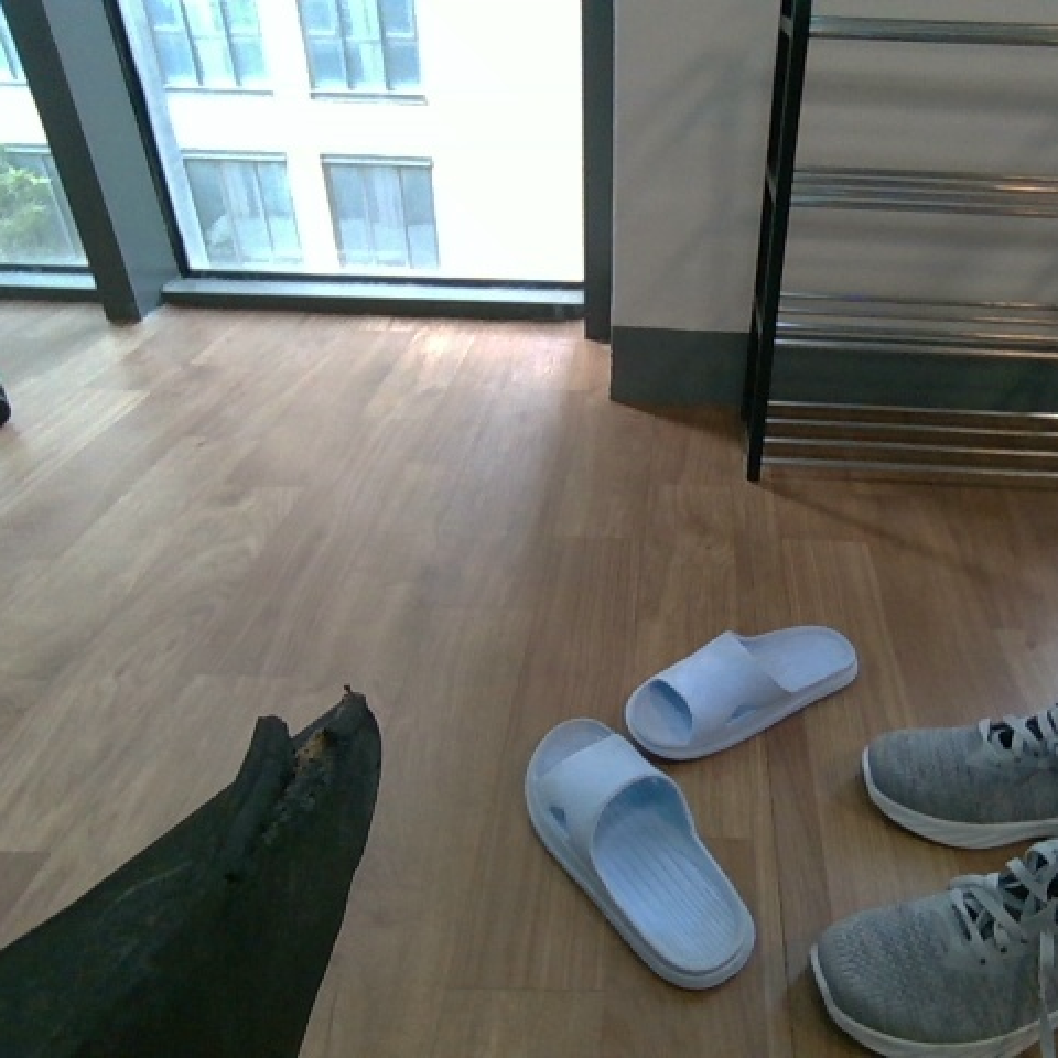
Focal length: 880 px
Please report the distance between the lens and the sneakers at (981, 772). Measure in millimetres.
681 mm

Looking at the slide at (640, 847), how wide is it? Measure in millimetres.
95 mm

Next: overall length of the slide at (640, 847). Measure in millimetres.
239 mm

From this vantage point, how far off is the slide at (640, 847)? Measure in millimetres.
646 mm

